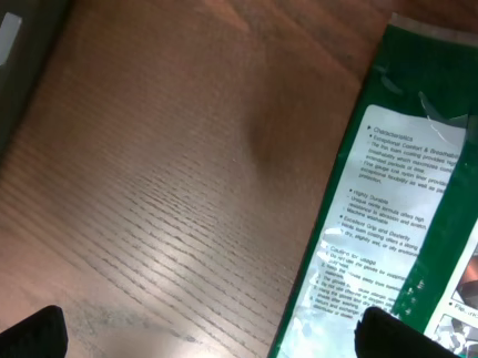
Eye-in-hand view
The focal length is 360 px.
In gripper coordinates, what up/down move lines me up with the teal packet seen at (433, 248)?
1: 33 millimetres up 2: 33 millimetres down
2

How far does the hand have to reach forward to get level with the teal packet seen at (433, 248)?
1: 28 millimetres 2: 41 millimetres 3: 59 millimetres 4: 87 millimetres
4

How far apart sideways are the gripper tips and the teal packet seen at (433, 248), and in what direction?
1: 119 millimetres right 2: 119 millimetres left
1

